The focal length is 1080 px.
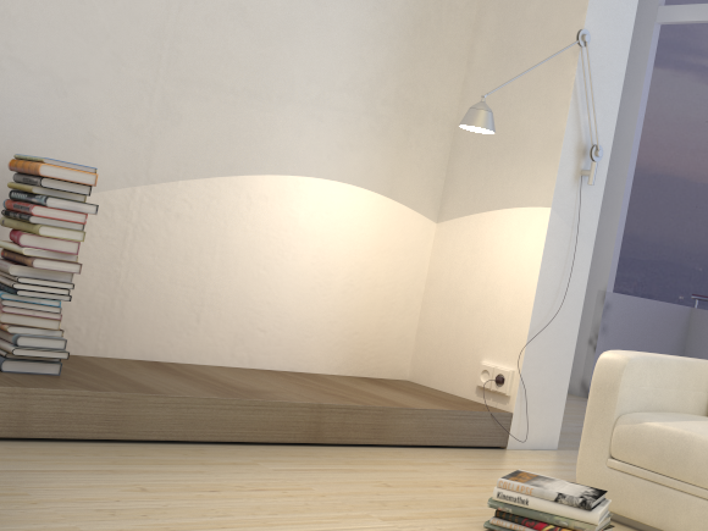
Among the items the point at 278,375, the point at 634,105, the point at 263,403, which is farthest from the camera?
the point at 634,105

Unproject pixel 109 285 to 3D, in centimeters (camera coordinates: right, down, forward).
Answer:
(-93, 7, 427)

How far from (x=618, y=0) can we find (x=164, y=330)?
2.50m

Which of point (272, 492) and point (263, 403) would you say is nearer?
point (272, 492)

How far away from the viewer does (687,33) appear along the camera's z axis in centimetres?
1079

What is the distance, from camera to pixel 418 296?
5.29 m

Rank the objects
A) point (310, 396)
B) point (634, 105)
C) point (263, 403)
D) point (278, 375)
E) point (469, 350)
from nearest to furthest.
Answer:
point (263, 403), point (310, 396), point (278, 375), point (469, 350), point (634, 105)

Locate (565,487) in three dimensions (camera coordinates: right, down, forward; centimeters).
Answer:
(64, 67, 324)

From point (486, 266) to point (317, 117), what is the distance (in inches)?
40.9

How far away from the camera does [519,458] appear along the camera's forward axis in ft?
15.1

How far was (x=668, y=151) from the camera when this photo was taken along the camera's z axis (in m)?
10.8

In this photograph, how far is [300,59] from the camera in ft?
15.3

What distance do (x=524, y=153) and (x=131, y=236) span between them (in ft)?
5.90

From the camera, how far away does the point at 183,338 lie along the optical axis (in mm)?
4500

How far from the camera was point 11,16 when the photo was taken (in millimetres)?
3897

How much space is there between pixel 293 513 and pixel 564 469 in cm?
180

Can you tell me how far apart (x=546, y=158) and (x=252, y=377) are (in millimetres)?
1620

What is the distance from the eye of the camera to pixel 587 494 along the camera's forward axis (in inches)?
125

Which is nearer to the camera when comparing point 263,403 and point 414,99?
point 263,403

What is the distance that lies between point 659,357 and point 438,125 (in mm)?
1865

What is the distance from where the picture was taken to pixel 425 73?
16.8 feet

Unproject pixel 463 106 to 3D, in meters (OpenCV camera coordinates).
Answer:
(0.54, -0.78, 5.26)
